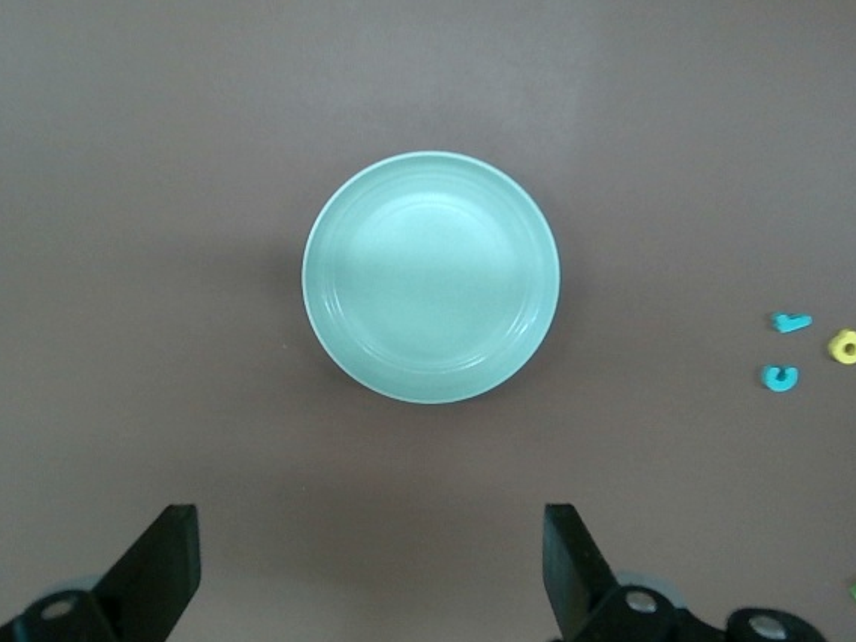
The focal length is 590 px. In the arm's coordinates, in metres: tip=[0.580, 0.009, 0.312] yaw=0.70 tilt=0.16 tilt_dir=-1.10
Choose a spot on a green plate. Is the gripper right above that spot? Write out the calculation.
Green plate: pixel (430, 270)
Spot straight below the gripper: (411, 278)
Gap right in the picture ~ 0.015 m
Gap up in the picture ~ 0.007 m
Picture right, in the arm's axes = (cos(yaw), sin(yaw)) = (cos(0.70), sin(0.70)) = (0.765, 0.644)
Picture up, in the arm's axes = (-sin(yaw), cos(yaw)) = (-0.644, 0.765)
Move = gap right * picture right + gap up * picture up = 0.015 * (0.765, 0.644) + 0.007 * (-0.644, 0.765) = (0.007, 0.015) m
Goal = tip + move = (0.580, 0.009) + (0.007, 0.015) = (0.587, 0.024) m
Length of the move = sqrt(0.007**2 + 0.015**2) = 0.017 m
Lined up (within 0.02 m)? 0.017 < 0.02, so yes
